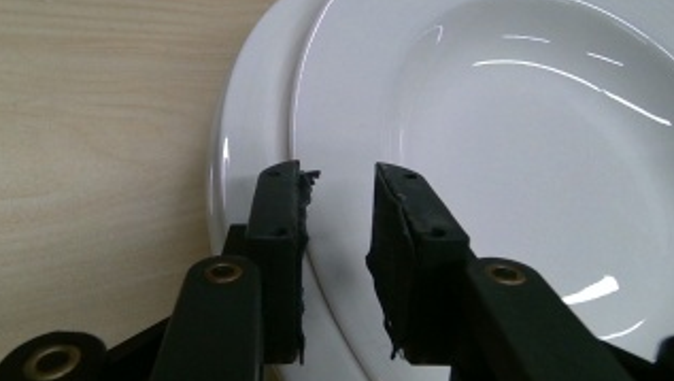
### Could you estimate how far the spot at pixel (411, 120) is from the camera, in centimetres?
16.8 centimetres

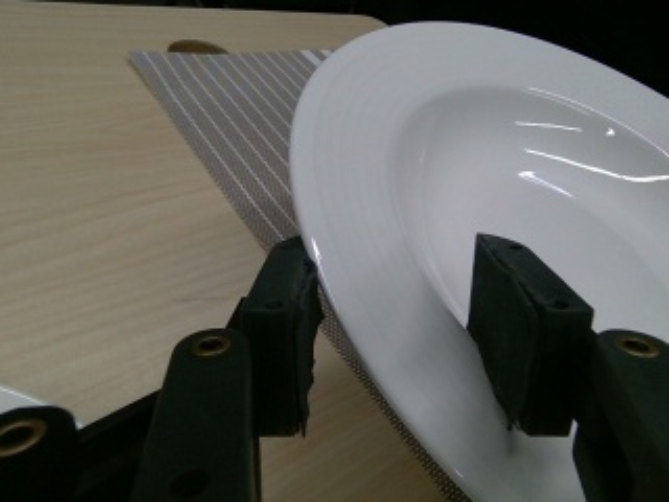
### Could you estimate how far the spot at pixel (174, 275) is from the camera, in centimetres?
22.5 centimetres

